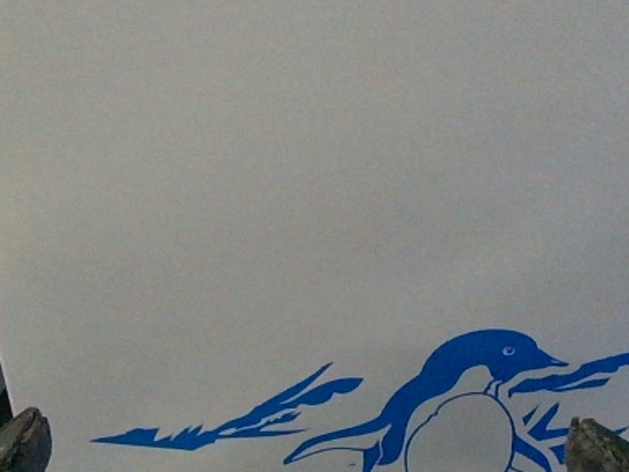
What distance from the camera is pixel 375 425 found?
0.820ft

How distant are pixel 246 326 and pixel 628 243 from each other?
12.9 cm

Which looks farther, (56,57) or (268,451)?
(268,451)

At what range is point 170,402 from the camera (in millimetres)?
246

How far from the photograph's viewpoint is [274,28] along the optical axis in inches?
7.53

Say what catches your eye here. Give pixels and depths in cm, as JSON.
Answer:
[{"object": "penguin drawing", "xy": [453, 446], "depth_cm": 25.3}, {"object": "fridge", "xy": [380, 145], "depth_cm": 20.6}]

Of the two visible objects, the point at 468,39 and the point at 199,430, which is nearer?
the point at 468,39

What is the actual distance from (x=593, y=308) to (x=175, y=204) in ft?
0.481

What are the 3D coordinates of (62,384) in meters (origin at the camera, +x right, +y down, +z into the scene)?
(-0.099, 0.058, 0.243)

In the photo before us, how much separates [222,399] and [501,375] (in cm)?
10.4

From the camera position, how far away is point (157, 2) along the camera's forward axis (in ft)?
0.614

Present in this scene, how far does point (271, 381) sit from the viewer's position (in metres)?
0.240

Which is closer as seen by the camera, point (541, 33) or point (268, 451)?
point (541, 33)

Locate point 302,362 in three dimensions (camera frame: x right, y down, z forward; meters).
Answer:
(-0.005, 0.047, 0.238)

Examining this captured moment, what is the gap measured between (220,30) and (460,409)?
158mm

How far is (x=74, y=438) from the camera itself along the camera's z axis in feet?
0.840

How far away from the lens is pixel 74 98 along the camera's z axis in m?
0.198

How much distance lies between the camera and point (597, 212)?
217 mm
